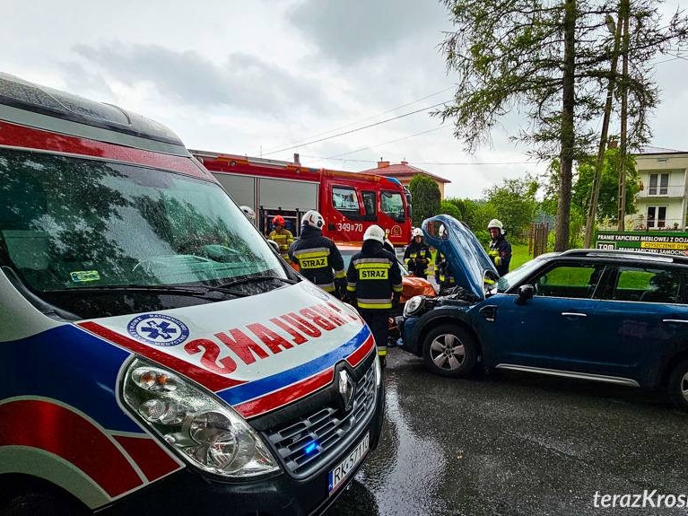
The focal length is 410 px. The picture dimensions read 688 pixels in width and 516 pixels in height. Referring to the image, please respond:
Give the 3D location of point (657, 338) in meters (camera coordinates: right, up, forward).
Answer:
(3.02, -0.78, 3.88)

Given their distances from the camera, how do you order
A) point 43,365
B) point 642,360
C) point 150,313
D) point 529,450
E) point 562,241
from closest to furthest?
1. point 43,365
2. point 150,313
3. point 529,450
4. point 642,360
5. point 562,241

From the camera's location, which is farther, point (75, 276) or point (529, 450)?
point (529, 450)

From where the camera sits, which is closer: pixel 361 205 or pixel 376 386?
pixel 376 386

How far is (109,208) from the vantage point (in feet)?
7.01

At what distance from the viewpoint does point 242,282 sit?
7.85ft

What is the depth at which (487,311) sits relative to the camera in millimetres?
4542

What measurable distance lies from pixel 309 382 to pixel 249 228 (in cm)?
153

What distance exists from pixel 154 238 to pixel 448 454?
2610 millimetres

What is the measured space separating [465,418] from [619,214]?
10.7m

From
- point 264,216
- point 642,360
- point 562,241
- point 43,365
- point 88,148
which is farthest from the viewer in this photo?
point 264,216

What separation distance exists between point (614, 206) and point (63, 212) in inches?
1318

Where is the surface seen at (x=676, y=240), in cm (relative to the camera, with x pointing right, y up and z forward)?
(759, 41, 918)

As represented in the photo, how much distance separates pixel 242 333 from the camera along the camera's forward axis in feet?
6.10

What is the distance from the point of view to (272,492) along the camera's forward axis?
1533 mm

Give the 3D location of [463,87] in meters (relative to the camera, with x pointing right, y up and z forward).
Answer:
(2.77, 3.95, 9.49)

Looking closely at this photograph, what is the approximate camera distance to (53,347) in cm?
148

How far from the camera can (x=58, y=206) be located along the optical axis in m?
1.96

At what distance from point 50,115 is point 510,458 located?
369 centimetres

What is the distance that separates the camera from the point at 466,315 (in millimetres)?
4645

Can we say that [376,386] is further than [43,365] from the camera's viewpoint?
Yes

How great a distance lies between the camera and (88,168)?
218cm

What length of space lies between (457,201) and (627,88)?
30643mm
